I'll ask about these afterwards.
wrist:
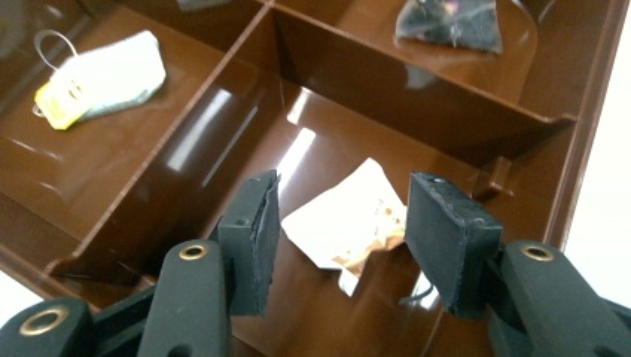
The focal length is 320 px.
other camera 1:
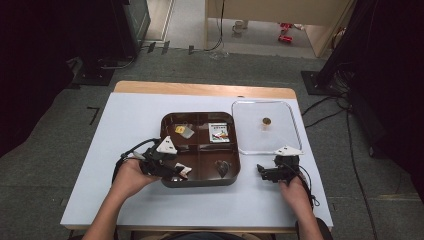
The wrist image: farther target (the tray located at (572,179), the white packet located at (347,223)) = the white packet
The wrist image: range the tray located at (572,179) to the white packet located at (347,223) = 8 centimeters
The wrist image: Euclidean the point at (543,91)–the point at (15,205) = 25 centimeters
